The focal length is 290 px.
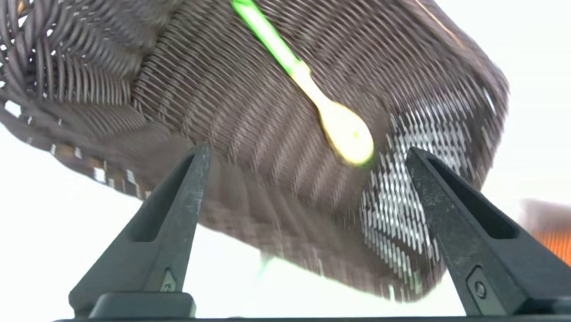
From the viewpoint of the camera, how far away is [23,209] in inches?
8.13

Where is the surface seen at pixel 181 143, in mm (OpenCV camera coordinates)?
(-77, -13, 213)

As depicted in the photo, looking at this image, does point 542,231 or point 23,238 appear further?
point 542,231

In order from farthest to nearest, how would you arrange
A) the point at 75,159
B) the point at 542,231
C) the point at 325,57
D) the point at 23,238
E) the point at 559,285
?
the point at 542,231 > the point at 325,57 > the point at 23,238 > the point at 75,159 > the point at 559,285

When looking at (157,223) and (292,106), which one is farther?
(292,106)

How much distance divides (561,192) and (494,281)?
47.7 centimetres

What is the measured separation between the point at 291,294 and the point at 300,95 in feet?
0.622

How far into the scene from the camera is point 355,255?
0.707ft

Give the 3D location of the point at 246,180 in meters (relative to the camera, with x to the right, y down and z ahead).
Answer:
(-0.030, 0.015, 0.228)

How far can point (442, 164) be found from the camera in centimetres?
10.5

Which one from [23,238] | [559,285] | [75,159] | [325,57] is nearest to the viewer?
[559,285]

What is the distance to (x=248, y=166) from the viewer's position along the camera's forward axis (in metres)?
0.250

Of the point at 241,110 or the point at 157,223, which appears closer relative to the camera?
the point at 157,223

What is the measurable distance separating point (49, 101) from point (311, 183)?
199 mm

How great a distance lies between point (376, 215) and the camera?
10.53 inches

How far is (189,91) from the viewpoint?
234 millimetres

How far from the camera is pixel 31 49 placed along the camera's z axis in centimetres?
12.9

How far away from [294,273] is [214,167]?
0.451 ft

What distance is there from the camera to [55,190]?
214mm

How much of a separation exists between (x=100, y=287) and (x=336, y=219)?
0.765ft

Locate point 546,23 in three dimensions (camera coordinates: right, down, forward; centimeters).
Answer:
(37.8, -19.9, 41.7)

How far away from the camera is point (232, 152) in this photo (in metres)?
0.246
